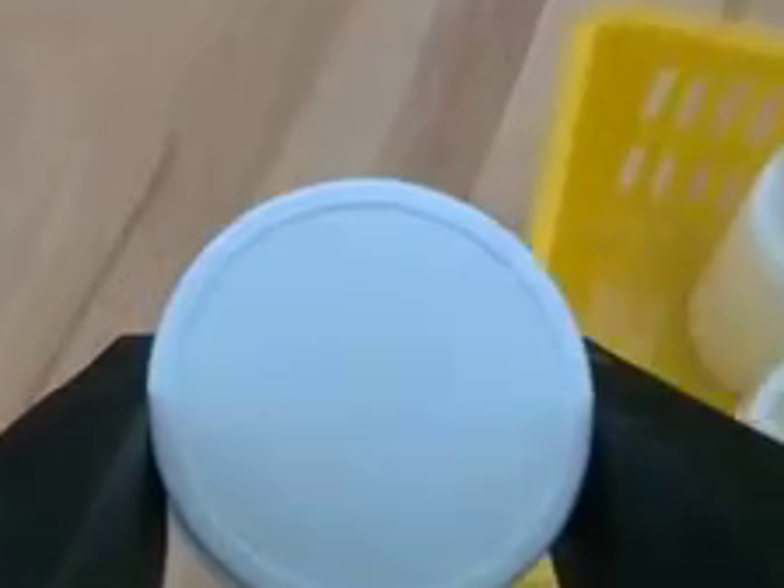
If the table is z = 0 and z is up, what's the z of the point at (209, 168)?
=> 0.0 inches
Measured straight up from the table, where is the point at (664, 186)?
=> 0.7 inches
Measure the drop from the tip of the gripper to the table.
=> 5.3 inches
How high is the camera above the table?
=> 9.4 inches
